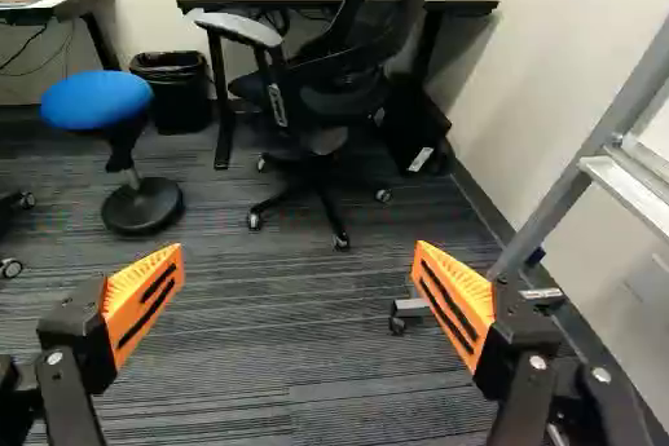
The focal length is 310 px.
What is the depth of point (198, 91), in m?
1.730
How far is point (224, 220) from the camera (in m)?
1.321
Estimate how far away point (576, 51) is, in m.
0.919
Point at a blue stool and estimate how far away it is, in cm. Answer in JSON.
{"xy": [102, 104], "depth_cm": 89.6}
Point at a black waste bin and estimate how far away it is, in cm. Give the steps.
Location: (174, 74)
Edge pixels: (167, 53), (176, 133)
Size in the image = √((176 - 167)² + (133 - 53)²) = 81 px
Physical size ≈ 43.9 cm
Distance from the camera = focal length · physical size / size in the image = 310 · 43.9 / 81 = 168.0 cm
